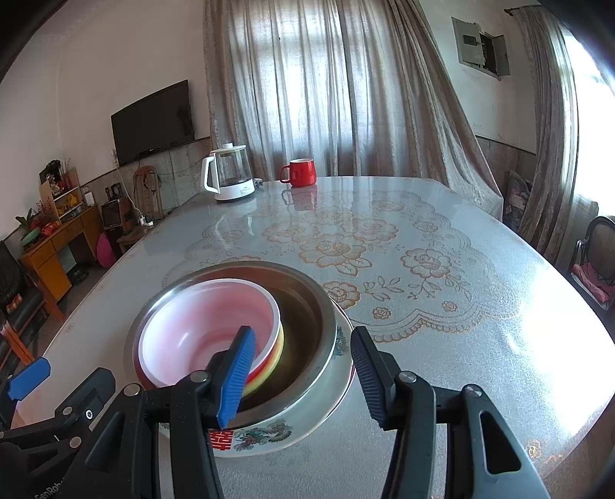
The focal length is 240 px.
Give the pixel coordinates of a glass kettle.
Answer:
(231, 177)

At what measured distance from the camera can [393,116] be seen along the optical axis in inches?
55.71

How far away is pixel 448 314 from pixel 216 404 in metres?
0.27

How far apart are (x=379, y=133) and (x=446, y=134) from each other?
54.8 cm

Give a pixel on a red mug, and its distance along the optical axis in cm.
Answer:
(302, 172), 71.4 cm

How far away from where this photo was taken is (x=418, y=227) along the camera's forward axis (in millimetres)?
440

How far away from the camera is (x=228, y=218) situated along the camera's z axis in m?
0.56

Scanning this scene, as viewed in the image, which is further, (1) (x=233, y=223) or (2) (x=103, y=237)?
(2) (x=103, y=237)

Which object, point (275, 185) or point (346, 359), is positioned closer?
point (346, 359)

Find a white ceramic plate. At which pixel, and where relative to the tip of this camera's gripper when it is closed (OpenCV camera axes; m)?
(292,430), offset (-0.007, 0.067, -0.004)

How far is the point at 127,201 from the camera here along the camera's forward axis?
1.94 m

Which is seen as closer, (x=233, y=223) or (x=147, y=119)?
(x=233, y=223)

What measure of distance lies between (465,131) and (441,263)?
1.79m

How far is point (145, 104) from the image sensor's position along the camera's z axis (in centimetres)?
144.0

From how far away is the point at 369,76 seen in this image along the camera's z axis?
1.30 meters

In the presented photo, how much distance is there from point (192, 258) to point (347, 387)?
0.36 metres

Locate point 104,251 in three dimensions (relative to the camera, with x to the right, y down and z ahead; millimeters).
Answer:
(-2210, -180, 1969)

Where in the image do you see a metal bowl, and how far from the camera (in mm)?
(308, 323), 183 mm

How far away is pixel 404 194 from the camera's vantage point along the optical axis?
62.8 cm

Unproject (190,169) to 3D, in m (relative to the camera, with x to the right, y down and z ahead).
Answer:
(-1.028, -0.918, 1.881)

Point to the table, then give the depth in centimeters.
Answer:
(442,307), 25.3 centimeters

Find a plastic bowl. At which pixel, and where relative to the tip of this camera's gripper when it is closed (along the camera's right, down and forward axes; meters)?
[200, 334], offset (-0.094, 0.025, 0.068)

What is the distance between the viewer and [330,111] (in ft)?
4.98
